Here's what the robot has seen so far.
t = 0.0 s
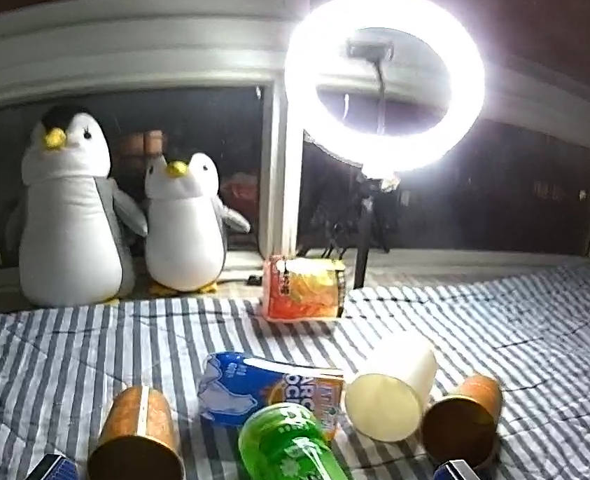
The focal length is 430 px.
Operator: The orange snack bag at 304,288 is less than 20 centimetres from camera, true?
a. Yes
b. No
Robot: b. No
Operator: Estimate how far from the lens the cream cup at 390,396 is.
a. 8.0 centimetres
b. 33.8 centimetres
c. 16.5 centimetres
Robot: b. 33.8 centimetres
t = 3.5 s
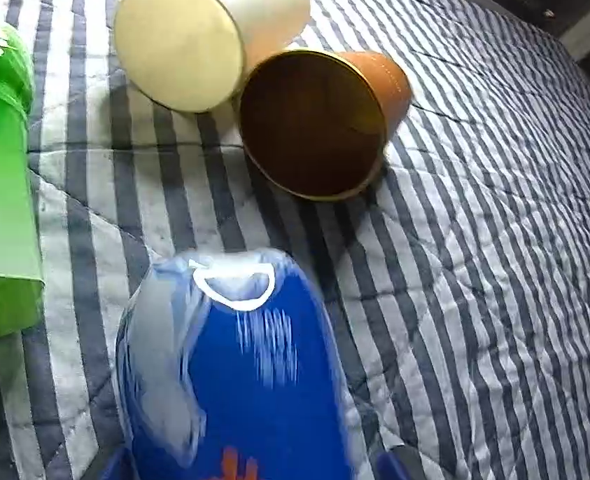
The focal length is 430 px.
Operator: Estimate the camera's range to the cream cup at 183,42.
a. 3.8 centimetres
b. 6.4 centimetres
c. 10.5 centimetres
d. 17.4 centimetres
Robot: d. 17.4 centimetres
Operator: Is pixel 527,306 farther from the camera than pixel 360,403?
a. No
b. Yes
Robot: b. Yes
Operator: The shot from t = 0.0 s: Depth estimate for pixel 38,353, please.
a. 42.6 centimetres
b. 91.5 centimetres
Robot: a. 42.6 centimetres
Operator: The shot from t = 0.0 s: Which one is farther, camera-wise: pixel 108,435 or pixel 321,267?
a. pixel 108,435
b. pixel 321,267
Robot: b. pixel 321,267
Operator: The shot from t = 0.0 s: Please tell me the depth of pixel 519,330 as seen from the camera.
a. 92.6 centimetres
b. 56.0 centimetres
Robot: b. 56.0 centimetres
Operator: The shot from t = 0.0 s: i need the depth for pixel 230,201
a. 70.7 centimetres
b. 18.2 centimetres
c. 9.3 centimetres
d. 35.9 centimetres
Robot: a. 70.7 centimetres
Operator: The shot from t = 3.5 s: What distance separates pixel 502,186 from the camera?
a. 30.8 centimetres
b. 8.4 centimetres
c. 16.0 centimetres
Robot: a. 30.8 centimetres
